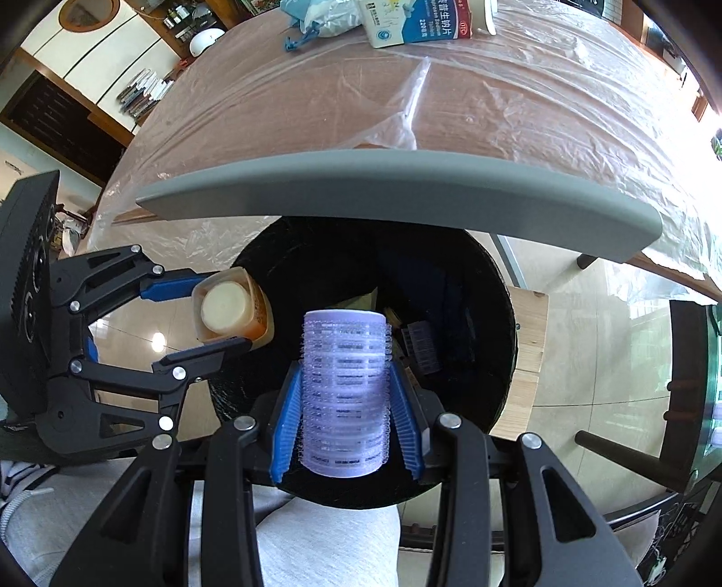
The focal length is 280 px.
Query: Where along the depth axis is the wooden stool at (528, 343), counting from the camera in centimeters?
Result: 34.8 centimeters
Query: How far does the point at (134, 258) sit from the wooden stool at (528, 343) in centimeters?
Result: 46.6 centimeters
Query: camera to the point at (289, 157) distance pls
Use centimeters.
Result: 10.1 centimeters
